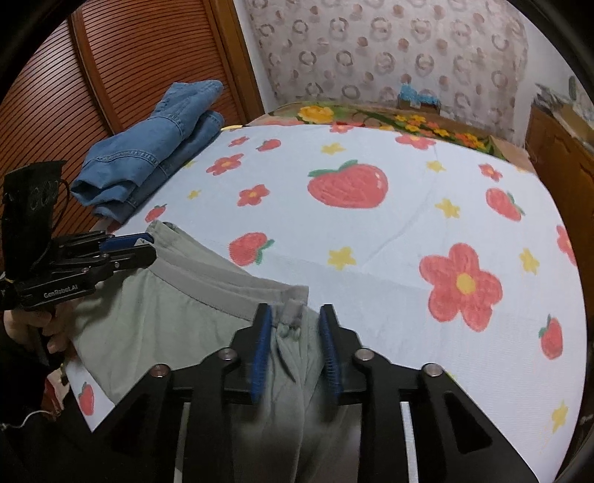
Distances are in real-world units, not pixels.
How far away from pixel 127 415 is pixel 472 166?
36.3cm

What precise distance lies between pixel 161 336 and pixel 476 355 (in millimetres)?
209

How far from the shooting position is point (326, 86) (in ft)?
4.881

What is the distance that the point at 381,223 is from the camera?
189 millimetres

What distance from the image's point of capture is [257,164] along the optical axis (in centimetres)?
28.9

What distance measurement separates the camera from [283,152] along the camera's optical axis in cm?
29.6

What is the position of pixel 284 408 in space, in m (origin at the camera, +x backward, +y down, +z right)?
(-0.096, 0.073, -0.004)

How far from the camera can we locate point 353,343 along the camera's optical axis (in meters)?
0.088

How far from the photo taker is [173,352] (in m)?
0.128

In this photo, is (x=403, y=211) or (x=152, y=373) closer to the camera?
(x=152, y=373)

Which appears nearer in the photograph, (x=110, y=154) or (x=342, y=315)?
(x=342, y=315)

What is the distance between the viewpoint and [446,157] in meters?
0.232

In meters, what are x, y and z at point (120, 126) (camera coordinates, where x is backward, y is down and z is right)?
(-0.530, -0.436, -0.576)

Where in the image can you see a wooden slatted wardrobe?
(141, 63)

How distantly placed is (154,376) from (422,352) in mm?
139

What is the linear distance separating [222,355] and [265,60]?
2.174 m

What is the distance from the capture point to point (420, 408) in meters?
0.058

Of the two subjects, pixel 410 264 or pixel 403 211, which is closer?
pixel 410 264
